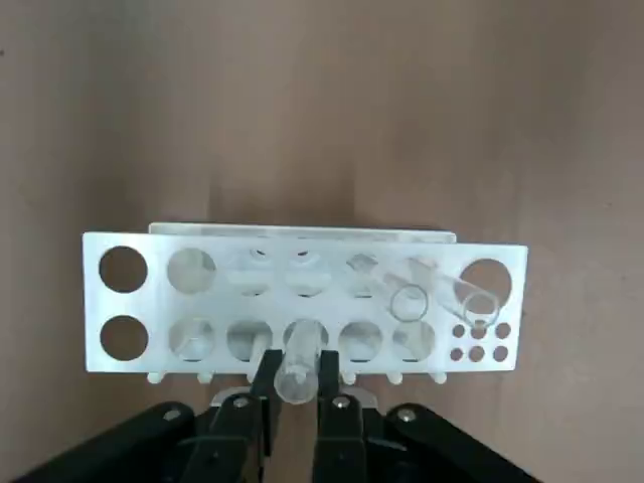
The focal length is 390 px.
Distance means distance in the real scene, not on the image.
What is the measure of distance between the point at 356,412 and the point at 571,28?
0.32 meters

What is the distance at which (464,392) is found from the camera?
1.021 ft

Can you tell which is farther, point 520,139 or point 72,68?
point 520,139

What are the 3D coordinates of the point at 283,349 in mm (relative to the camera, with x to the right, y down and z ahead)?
(-20, 50, 190)

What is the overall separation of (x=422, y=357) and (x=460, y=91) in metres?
0.20

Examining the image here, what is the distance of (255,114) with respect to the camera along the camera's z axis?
272mm

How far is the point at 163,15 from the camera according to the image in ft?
0.85

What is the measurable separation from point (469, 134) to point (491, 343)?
6.35 inches

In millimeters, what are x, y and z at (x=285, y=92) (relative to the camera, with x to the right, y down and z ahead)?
(-27, -108, 272)

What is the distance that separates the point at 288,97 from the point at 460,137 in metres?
0.13

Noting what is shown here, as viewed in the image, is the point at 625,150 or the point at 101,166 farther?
the point at 625,150

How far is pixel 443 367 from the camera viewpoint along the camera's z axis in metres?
0.20

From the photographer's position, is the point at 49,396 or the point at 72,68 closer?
the point at 72,68

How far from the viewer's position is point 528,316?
1.012 feet

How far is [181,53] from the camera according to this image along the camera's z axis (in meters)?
0.26

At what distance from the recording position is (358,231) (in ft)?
0.93

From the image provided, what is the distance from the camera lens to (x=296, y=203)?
28.2cm
